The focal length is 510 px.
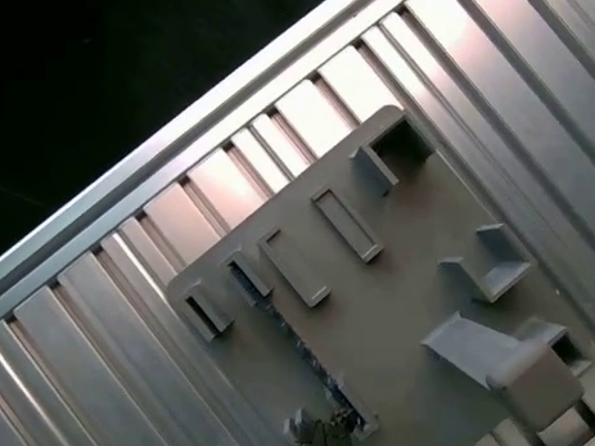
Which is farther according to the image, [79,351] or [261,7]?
[261,7]

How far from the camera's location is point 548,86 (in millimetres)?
365

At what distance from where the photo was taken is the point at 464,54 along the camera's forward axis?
1.203 feet

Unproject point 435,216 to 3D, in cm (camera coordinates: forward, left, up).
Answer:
(35.2, -9.5, 0.4)

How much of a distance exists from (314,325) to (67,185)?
1000 mm

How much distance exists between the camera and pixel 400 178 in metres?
0.35

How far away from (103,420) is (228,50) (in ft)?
3.29

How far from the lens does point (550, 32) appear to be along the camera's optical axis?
0.37 meters

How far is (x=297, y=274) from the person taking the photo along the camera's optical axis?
0.34m

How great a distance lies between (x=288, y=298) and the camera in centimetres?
34.9

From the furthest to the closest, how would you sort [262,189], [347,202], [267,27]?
[267,27], [262,189], [347,202]

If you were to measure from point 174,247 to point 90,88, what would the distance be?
0.98 metres

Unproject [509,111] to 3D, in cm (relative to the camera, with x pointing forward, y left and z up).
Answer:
(36.4, -15.0, 7.9)

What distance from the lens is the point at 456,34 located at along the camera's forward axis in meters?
0.37

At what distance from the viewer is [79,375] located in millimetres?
353

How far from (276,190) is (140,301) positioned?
123 millimetres

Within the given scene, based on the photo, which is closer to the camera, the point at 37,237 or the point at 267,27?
the point at 37,237

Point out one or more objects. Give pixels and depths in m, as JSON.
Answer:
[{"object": "grey holder", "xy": [395, 301], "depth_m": 0.349}]
